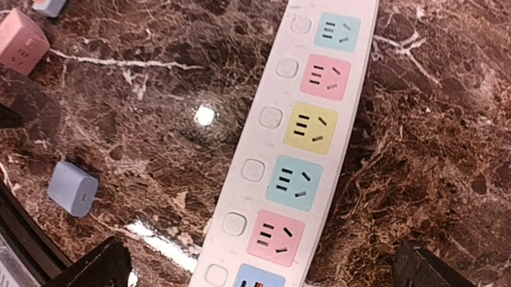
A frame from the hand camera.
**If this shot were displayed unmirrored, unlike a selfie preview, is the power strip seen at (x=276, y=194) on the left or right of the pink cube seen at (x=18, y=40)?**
Right

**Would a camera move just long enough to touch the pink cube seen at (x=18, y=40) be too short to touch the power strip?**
No

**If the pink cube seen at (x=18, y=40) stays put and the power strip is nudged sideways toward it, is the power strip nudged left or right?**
Left

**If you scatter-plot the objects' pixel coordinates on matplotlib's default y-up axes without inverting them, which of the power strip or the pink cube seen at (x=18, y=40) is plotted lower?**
The pink cube

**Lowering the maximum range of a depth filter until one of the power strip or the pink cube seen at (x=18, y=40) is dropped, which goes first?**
The pink cube

